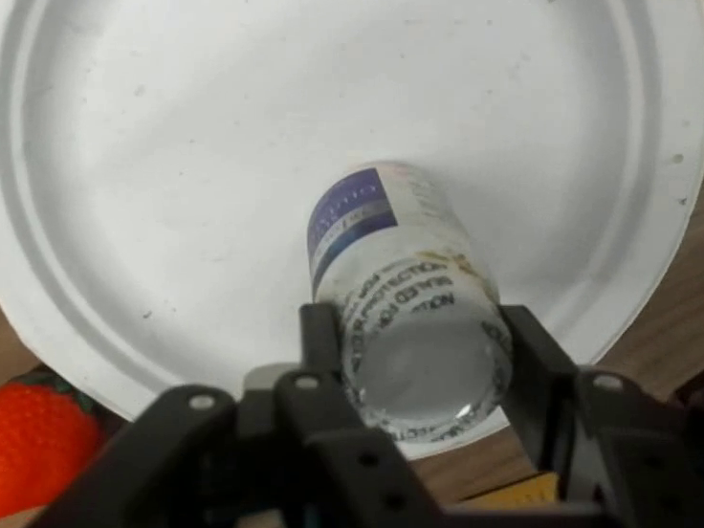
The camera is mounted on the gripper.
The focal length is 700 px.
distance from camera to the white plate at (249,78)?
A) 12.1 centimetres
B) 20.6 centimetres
B

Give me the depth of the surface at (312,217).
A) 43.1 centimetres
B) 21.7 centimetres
B

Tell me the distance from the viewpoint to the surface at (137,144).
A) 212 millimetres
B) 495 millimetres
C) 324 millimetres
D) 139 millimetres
A

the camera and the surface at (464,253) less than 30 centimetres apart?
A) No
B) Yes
B

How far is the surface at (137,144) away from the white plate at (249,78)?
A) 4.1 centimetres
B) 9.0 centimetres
A

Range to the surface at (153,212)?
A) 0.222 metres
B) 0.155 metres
A

